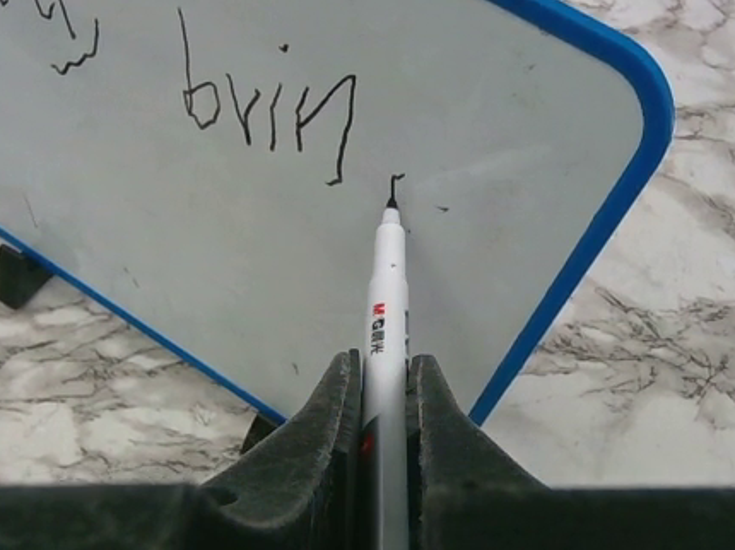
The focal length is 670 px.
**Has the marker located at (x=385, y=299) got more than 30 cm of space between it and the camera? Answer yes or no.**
No

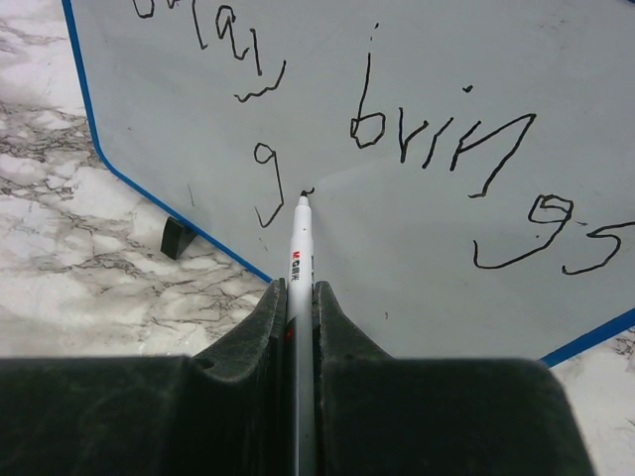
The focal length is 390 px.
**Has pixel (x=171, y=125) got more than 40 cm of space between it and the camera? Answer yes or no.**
No

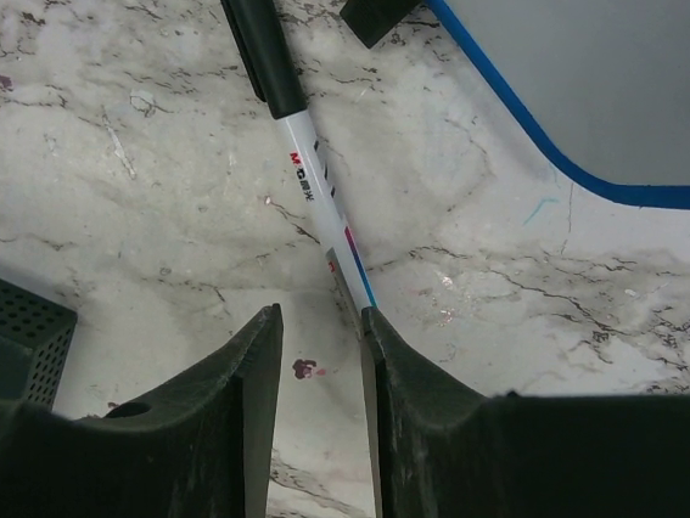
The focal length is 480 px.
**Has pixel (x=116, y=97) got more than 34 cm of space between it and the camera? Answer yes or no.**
No

